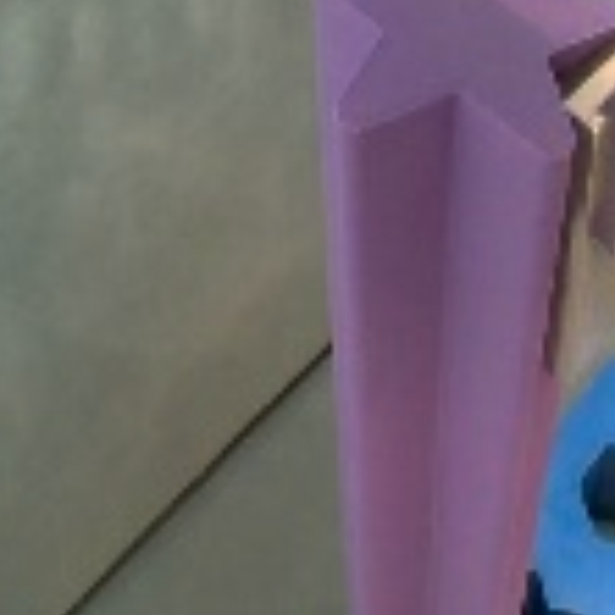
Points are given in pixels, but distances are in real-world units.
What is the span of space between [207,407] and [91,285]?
0.072 m

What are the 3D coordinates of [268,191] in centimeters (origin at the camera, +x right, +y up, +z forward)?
(-1.9, 4.5, 47.4)

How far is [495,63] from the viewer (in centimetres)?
12.3

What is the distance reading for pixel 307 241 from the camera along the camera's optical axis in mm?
484

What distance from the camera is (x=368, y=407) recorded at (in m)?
0.152

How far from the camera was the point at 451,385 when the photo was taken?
15.3 cm

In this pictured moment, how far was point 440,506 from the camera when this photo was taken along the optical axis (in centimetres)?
17.0

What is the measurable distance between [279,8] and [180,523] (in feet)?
0.683

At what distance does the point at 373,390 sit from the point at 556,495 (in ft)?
0.799

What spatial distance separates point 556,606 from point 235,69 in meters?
0.261

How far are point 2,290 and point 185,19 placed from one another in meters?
0.133

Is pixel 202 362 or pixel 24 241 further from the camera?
pixel 202 362

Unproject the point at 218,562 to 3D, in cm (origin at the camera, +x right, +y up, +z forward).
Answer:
(-4.3, -9.5, 43.2)

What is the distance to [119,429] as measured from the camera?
1.434 feet

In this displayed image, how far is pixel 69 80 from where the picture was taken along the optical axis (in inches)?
17.02

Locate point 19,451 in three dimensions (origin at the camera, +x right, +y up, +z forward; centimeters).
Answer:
(-13.0, -5.0, 41.7)

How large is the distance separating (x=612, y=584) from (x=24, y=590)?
265 millimetres

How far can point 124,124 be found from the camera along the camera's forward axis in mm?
442

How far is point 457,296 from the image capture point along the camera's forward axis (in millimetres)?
141
